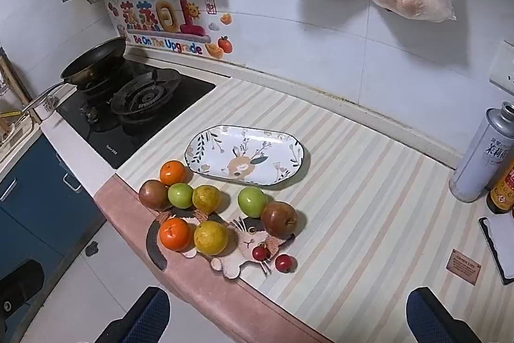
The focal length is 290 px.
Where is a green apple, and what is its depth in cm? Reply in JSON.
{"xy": [252, 201], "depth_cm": 53.0}
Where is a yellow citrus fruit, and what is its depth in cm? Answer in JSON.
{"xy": [211, 236], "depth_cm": 48.5}
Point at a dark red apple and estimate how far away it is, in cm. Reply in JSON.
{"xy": [278, 215], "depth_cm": 49.8}
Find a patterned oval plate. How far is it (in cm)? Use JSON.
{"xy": [244, 155], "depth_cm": 64.5}
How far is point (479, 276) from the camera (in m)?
0.46
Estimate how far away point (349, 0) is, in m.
0.46
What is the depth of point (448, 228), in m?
0.53
